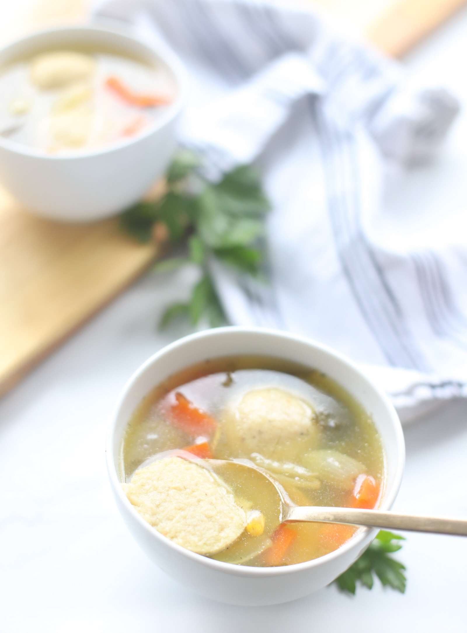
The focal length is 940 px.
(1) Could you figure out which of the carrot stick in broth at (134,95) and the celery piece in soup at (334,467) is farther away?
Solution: the carrot stick in broth
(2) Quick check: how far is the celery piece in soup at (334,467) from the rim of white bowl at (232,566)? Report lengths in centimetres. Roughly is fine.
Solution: ~8 cm
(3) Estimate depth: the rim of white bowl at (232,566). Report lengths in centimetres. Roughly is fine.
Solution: ~34 cm
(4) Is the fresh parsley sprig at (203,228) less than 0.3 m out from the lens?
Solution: no
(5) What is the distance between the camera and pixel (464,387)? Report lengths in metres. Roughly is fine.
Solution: ~0.46 m
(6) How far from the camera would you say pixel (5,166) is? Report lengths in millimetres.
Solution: ~494 mm
